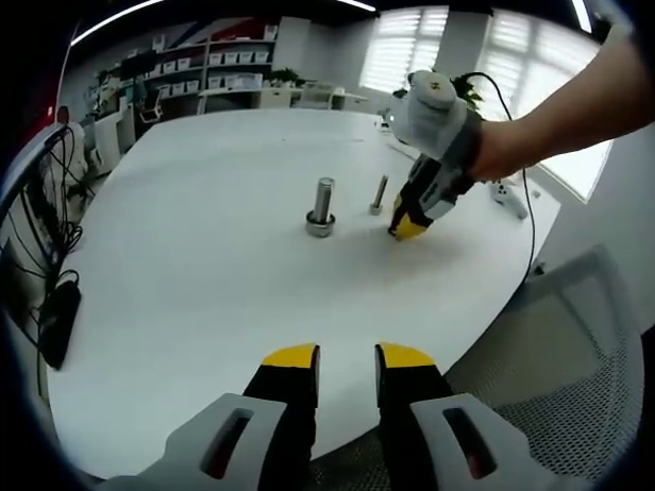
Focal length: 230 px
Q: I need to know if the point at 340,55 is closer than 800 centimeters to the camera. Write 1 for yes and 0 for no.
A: 1
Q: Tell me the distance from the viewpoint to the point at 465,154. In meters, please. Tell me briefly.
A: The depth of the point at 465,154 is 0.167 meters.
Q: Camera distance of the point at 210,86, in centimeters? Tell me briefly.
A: The estimated depth of the point at 210,86 from the camera is 345.8 centimeters.
